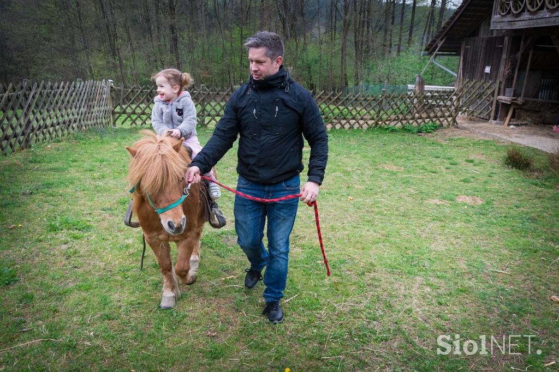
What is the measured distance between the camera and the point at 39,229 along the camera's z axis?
417 cm

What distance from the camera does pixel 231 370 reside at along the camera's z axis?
232 cm

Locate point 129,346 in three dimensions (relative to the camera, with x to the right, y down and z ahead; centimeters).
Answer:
(-109, 116, 249)

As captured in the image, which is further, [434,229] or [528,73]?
[528,73]

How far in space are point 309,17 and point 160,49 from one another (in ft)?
43.2

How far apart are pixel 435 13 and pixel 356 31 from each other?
45.1 feet

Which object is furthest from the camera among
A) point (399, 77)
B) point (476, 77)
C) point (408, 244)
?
point (399, 77)

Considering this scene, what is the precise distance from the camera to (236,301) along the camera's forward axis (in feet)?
9.90

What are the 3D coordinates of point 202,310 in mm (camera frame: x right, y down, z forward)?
(-652, 1049, 2906)

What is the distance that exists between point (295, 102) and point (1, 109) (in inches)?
312

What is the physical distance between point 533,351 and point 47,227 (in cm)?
502

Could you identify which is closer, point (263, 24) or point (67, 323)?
point (67, 323)

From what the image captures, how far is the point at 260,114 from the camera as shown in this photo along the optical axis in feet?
7.90

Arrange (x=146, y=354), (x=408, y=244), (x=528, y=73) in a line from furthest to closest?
1. (x=528, y=73)
2. (x=408, y=244)
3. (x=146, y=354)

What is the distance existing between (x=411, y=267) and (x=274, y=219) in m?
1.79

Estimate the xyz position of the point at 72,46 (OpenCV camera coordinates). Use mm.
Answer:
(-11699, -7877, 19438)

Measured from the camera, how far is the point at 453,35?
588 inches

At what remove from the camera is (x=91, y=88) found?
10891 mm

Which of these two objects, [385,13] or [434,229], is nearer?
[434,229]

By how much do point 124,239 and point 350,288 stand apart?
265cm

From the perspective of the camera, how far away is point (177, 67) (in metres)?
21.4

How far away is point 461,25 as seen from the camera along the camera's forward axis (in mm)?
14188

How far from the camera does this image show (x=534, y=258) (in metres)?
3.70
